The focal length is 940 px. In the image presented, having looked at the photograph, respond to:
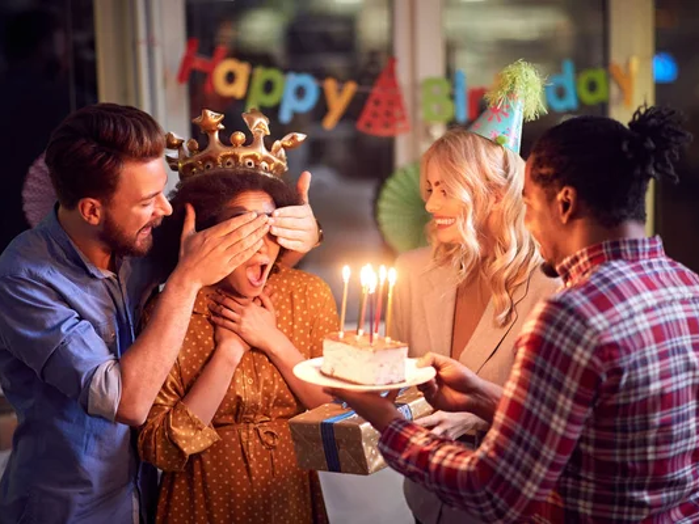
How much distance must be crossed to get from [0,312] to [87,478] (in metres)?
0.42

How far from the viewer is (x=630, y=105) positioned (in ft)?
13.6

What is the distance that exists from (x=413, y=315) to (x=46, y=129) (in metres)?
2.11

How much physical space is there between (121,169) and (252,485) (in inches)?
30.5

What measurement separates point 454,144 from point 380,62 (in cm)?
182

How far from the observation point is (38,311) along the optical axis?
2.00m

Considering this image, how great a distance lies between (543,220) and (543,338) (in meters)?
0.26

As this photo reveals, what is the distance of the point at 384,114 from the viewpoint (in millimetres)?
4017

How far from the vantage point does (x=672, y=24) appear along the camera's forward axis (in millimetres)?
4287

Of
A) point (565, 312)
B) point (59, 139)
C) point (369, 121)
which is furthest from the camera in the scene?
point (369, 121)

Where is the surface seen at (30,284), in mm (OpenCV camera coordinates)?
(-691, 50, 2023)

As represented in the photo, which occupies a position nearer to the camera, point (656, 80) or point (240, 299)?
point (240, 299)

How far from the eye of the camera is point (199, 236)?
6.92 ft

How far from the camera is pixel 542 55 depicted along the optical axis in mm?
4196

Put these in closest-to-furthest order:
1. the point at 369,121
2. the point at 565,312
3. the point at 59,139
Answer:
1. the point at 565,312
2. the point at 59,139
3. the point at 369,121

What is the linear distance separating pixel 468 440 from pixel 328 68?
7.20 feet

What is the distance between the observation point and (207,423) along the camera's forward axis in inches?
81.4

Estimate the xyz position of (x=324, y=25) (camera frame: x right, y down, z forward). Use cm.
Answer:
(-11, -103, 406)

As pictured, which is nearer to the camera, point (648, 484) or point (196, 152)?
point (648, 484)

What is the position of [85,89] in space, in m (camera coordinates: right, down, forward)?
(-1.08, -0.71, 3.84)

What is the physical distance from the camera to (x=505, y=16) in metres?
4.17

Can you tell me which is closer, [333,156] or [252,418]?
[252,418]

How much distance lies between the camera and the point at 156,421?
2074mm
